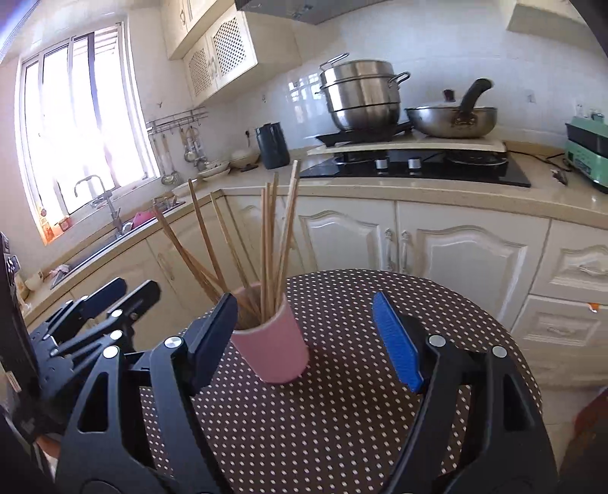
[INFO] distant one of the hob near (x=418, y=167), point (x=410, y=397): hob near (x=418, y=167)
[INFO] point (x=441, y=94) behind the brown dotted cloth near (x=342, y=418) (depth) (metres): 0.547
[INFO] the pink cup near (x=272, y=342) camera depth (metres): 0.223
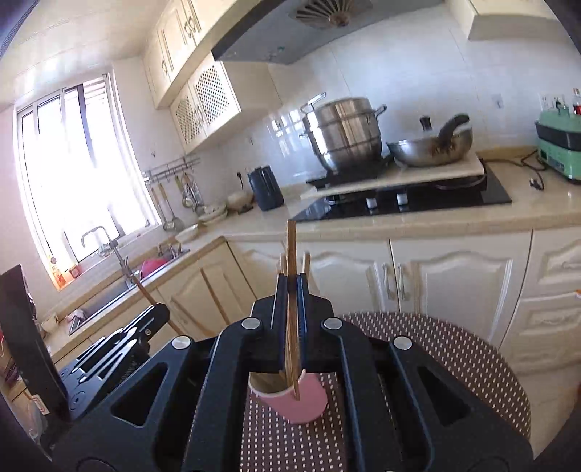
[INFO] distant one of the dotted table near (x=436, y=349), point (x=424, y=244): point (x=424, y=244)
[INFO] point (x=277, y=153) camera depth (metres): 1.428
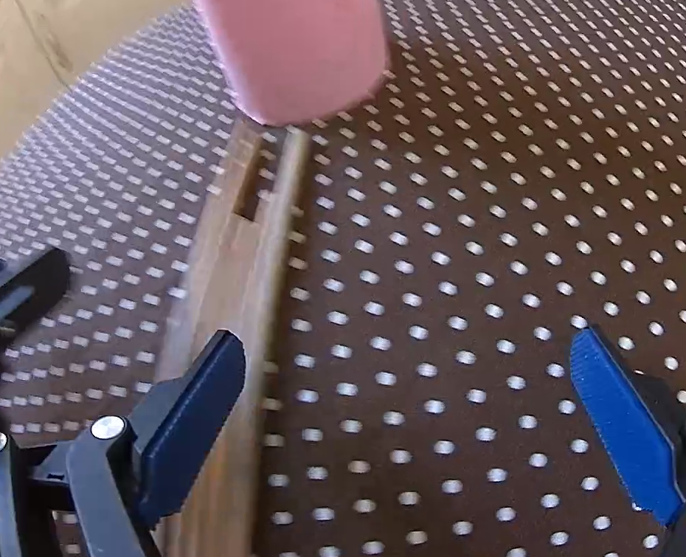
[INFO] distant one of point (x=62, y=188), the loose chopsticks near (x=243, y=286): point (x=62, y=188)
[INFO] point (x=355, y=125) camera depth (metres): 0.190
